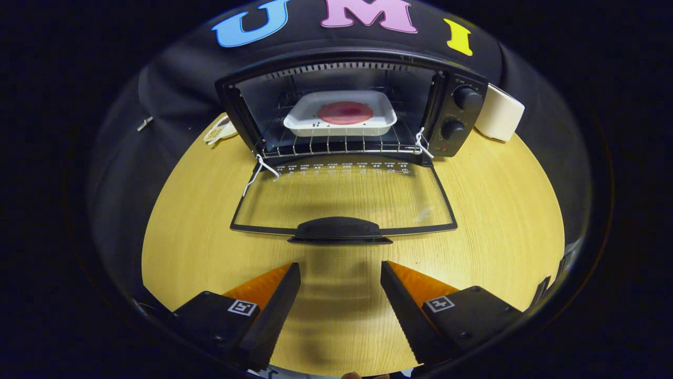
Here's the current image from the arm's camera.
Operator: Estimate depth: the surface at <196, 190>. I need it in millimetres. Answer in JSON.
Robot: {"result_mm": 271}
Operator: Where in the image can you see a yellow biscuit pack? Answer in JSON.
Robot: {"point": null}
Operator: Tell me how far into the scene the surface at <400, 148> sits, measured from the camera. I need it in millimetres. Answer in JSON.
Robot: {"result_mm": 215}
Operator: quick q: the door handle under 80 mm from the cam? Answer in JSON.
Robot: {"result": false}
